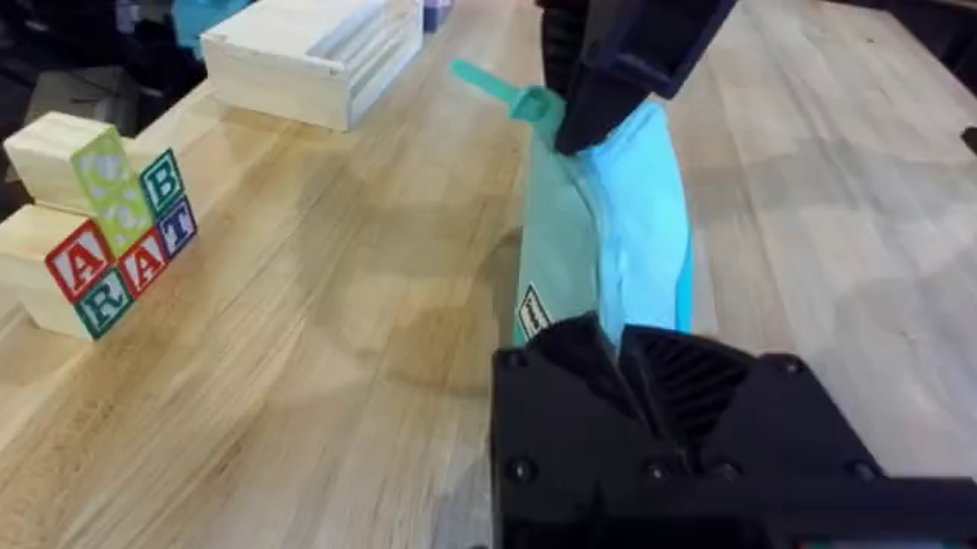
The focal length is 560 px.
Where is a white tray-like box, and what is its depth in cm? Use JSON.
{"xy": [307, 58], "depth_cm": 39.6}
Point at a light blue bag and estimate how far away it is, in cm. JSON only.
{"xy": [605, 264], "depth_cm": 21.0}
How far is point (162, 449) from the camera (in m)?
0.24
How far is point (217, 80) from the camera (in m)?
0.43
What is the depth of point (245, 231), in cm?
34.1
